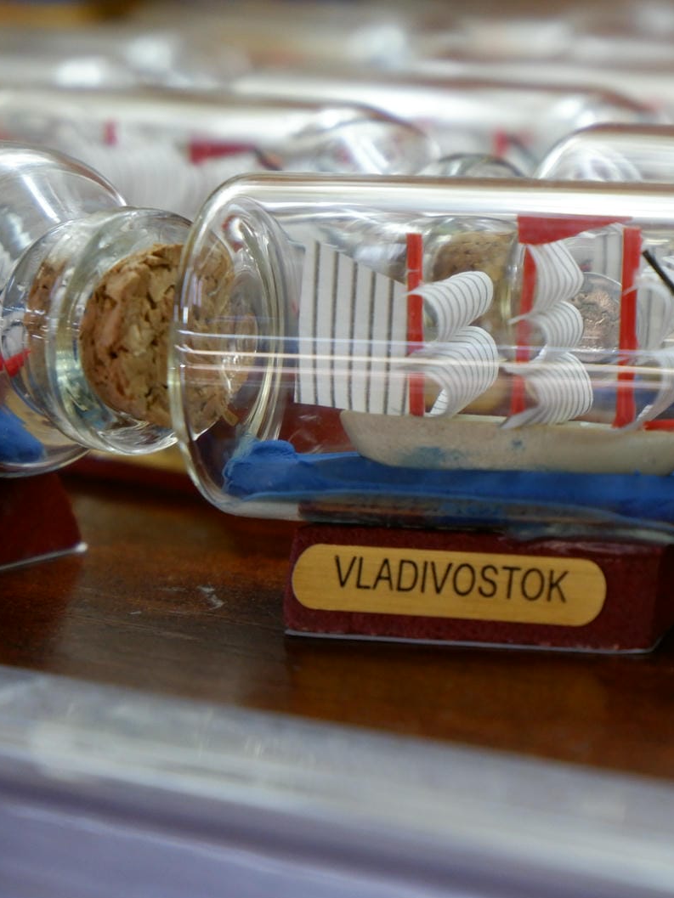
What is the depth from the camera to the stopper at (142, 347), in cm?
38.8
